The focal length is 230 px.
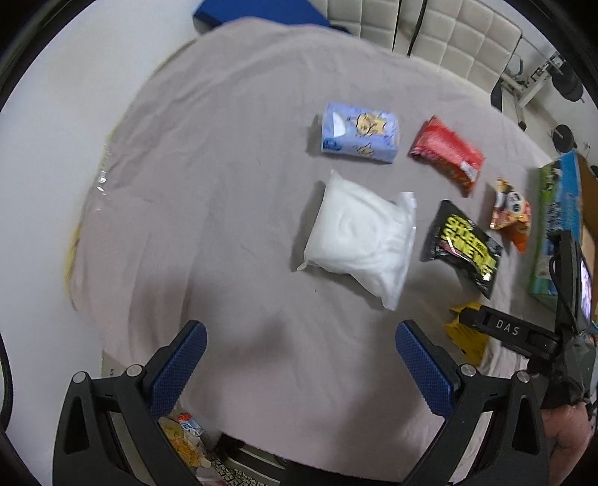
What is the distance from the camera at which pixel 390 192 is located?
248mm

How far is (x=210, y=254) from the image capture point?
25.9 centimetres

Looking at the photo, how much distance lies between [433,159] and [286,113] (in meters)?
0.203

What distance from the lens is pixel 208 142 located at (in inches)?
10.80

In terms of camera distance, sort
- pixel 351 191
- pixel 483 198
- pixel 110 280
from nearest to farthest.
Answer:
pixel 351 191 < pixel 483 198 < pixel 110 280

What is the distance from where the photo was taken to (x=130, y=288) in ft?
0.870

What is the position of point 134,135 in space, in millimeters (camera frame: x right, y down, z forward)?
(-296, -212, 288)

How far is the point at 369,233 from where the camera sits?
0.203m

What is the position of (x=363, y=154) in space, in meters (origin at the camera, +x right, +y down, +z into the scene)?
(0.075, -0.119, 0.250)

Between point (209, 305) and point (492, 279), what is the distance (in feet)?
1.175

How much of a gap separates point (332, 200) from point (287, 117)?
0.500ft

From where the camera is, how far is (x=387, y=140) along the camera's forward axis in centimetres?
23.5

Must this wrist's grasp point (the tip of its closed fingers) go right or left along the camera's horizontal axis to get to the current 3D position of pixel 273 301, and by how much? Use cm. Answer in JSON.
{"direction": "left", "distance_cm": 3.0}

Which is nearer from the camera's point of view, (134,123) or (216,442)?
(216,442)

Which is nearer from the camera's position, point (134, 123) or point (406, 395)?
point (406, 395)

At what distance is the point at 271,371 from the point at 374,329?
0.126 m

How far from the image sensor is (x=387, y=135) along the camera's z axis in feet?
0.772

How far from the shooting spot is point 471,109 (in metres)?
0.245

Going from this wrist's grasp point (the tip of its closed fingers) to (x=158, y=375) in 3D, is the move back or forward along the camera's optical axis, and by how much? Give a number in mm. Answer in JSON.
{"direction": "back", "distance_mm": 63}

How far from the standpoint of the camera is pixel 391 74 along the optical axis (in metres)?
0.263

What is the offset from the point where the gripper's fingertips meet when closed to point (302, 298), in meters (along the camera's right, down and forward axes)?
(0.002, 0.013, 0.115)

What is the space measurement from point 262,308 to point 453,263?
0.229 m

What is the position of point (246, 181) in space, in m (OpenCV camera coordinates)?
(-0.065, -0.087, 0.264)

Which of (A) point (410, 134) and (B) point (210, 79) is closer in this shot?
(A) point (410, 134)

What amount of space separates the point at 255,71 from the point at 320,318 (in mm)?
379

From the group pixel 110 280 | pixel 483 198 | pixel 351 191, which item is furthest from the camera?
pixel 110 280

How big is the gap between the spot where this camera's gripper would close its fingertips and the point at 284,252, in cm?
12.8
